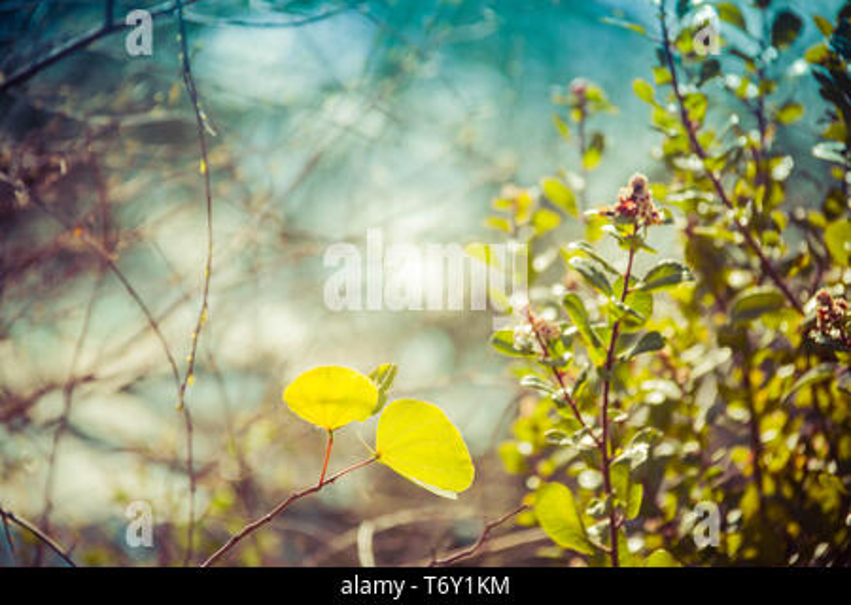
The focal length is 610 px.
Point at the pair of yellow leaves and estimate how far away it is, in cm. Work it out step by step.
Pixel: (396, 432)
Edges: (295, 379), (473, 473)
Size in pixels = sqrt((473 - 295)^2 + (473 - 379)^2) = 201 px
True size ≈ 8.0 cm
Distance from the camera = focal length * true size / size in pixels = 610 * 8.0 / 201 = 24.3 cm
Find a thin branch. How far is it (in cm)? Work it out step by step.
Pixel: (604, 409)
Edges: (611, 564), (638, 227)
Size in pixels = sqrt((638 - 611)^2 + (564 - 227)^2) = 338 px
True size ≈ 15.7 cm
Distance from the camera = focal length * true size / size in pixels = 610 * 15.7 / 338 = 28.3 cm
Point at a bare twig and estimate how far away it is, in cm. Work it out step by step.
Pixel: (280, 509)
Edges: (201, 564), (377, 456)
Size in pixels = sqrt((377 - 201)^2 + (564 - 456)^2) = 206 px
True size ≈ 8.3 cm
Distance from the camera = focal length * true size / size in pixels = 610 * 8.3 / 206 = 24.6 cm
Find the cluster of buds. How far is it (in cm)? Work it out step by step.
Pixel: (636, 203)
Edges: (621, 188), (659, 224)
Size in pixels = sqrt((659 - 621)^2 + (224 - 188)^2) = 52 px
True size ≈ 2.3 cm
Distance from the camera = focal length * true size / size in pixels = 610 * 2.3 / 52 = 27.0 cm
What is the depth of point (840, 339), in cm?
27.2
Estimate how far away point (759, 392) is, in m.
0.368
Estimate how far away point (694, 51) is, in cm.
35.9
